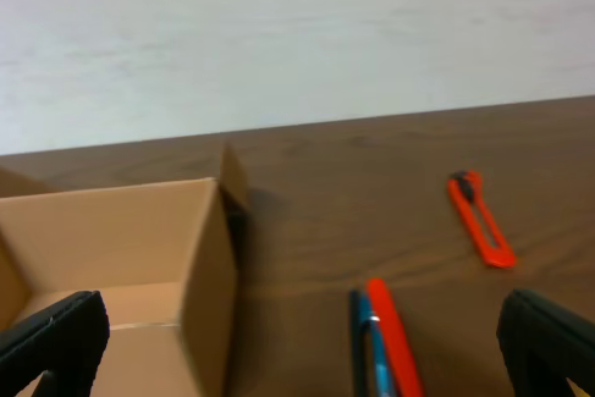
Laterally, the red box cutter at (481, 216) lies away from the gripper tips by 17.6 cm right.
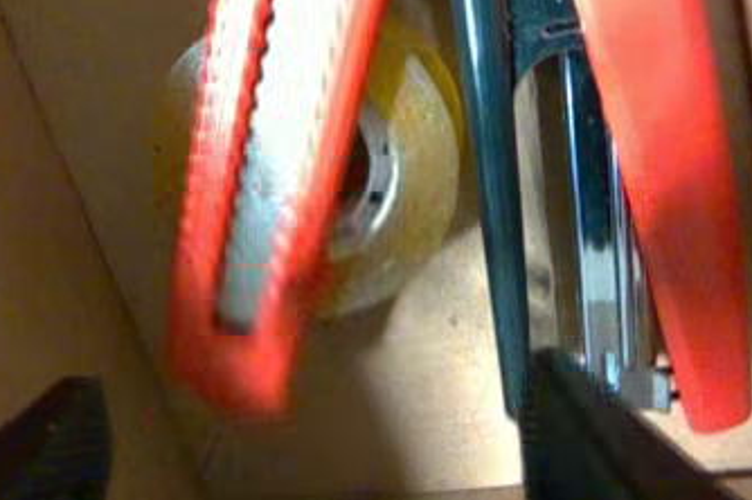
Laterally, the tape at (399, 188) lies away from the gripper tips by 1.8 cm right.
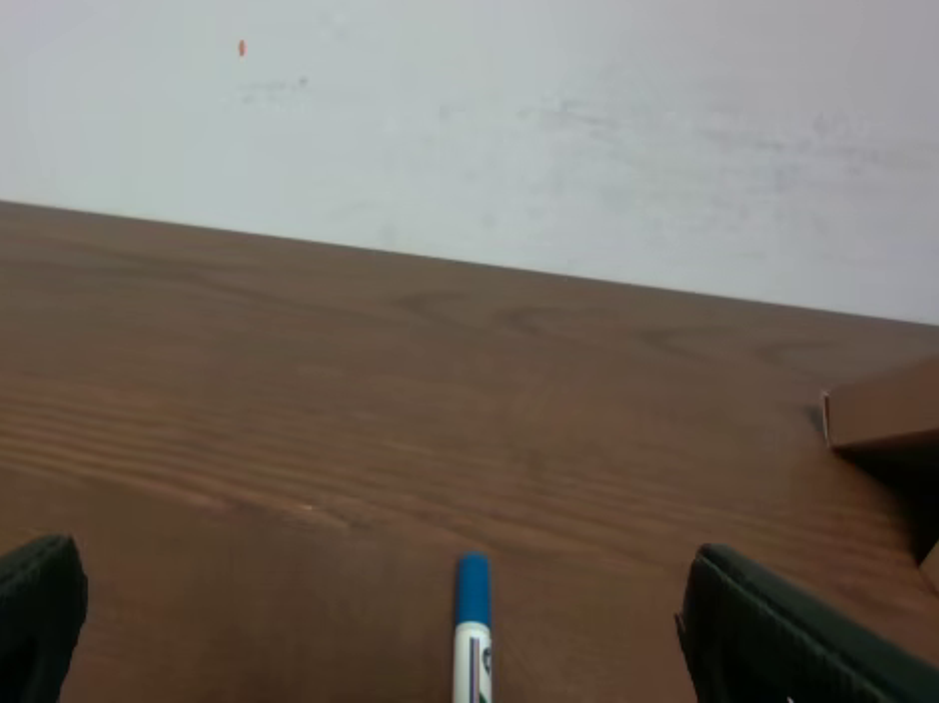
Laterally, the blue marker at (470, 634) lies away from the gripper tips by 3.7 cm right.
